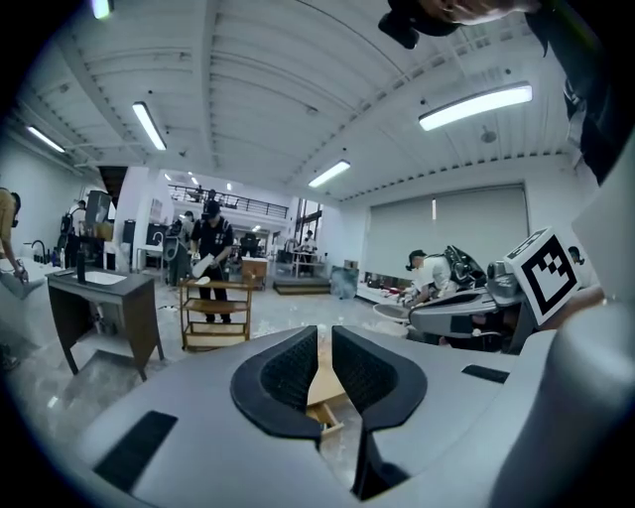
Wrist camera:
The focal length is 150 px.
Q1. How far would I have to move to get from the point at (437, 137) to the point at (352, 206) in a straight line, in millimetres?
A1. 2849

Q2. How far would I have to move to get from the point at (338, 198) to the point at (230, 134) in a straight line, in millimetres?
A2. 3306

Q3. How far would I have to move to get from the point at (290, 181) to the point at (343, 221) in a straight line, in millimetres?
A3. 1948

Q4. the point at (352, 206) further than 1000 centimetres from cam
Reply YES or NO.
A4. NO

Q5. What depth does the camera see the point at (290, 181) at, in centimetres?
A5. 356

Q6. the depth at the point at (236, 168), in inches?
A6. 116

